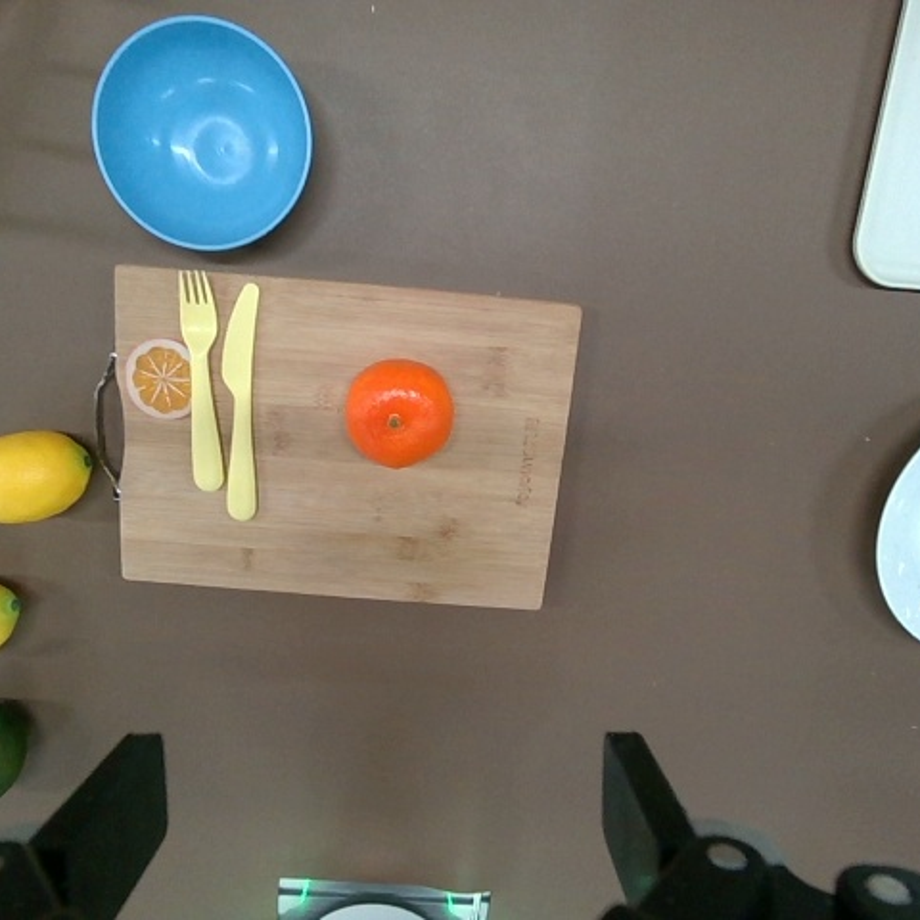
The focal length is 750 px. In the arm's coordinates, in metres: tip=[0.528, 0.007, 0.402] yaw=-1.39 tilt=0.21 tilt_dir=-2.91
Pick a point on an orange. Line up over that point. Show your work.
Orange: at (399, 403)
Where the gripper would land: (411, 412)
Offset right in the picture ~ -0.008 m
Offset up in the picture ~ 0.006 m
Picture right, in the arm's axes = (cos(yaw), sin(yaw)) = (cos(-1.39), sin(-1.39)) = (0.180, -0.984)
Picture up, in the arm's axes = (-sin(yaw), cos(yaw)) = (0.984, 0.180)
Move = offset right * picture right + offset up * picture up = -0.008 * (0.180, -0.984) + 0.006 * (0.984, 0.180) = (0.004, 0.009) m
Target = tip + move = (0.528, 0.007) + (0.004, 0.009) = (0.532, 0.016) m
Distance to move = sqrt(0.004**2 + 0.009**2) = 0.010 m
Lined up before moving (within 0.02 m)? 0.010 < 0.02, so yes
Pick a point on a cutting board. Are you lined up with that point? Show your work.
Cutting board: at (451, 528)
Where the gripper would land: (411, 412)
Offset right in the picture ~ 0.027 m
Offset up in the picture ~ -0.104 m
Picture right, in the arm's axes = (cos(yaw), sin(yaw)) = (cos(-1.39), sin(-1.39)) = (0.180, -0.984)
Picture up, in the arm's axes = (-sin(yaw), cos(yaw)) = (0.984, 0.180)
Move = offset right * picture right + offset up * picture up = 0.027 * (0.180, -0.984) + (-0.104) * (0.984, 0.180) = (-0.097, -0.045) m
Target = tip + move = (0.528, 0.007) + (-0.097, -0.045) = (0.431, -0.038) m
Distance to move = sqrt((-0.097)**2 + (-0.045)**2) = 0.107 m
Lined up (within 0.02 m)? 0.107 >= 0.02, so no
